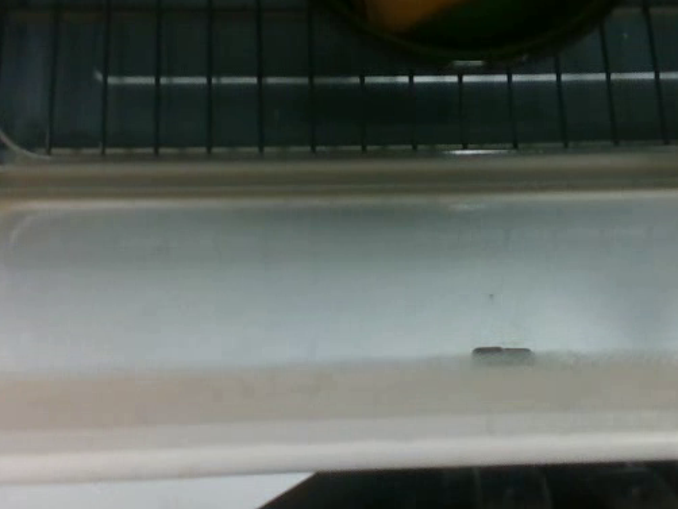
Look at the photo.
The dish at pixel (481, 29) lies at roughly 35 centimeters from the camera.
From the lens, the surface at (154, 164) is about 37 centimeters away.
The dish at pixel (481, 29) and the surface at (74, 362) sit about 23 centimeters from each other.
